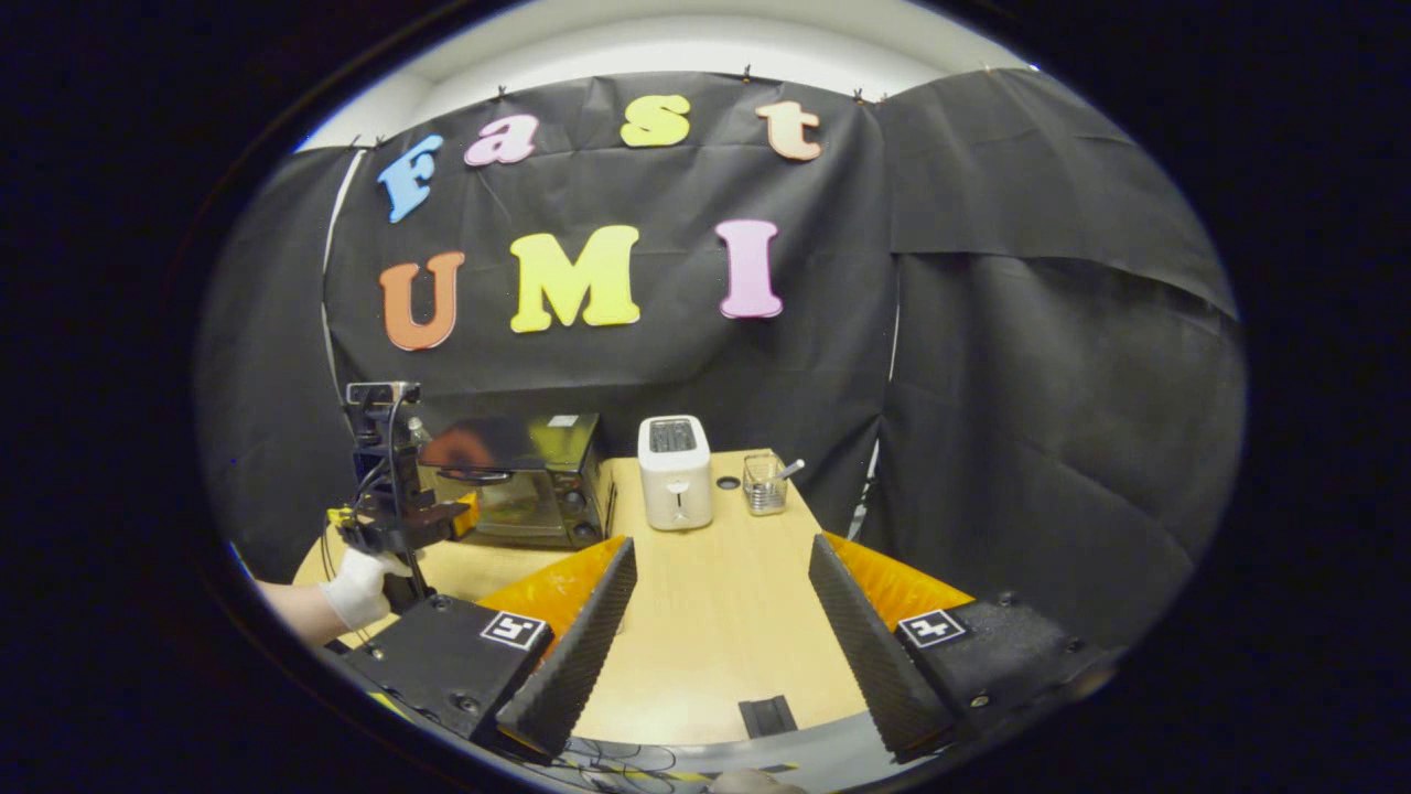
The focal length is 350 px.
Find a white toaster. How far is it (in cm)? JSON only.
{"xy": [674, 450], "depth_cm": 61.3}
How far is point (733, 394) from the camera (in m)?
0.976
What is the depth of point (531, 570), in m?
0.483
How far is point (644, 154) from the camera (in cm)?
72.7
